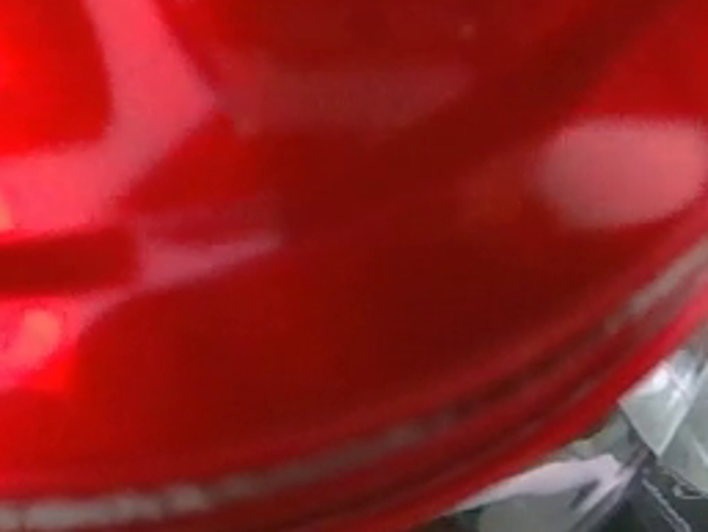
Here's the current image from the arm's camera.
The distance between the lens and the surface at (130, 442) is 35 mm.
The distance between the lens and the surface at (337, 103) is 35 mm.
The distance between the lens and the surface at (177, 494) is 36 mm.
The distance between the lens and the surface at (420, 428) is 37 mm.
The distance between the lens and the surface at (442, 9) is 36 mm.
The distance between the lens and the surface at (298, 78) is 35 mm.
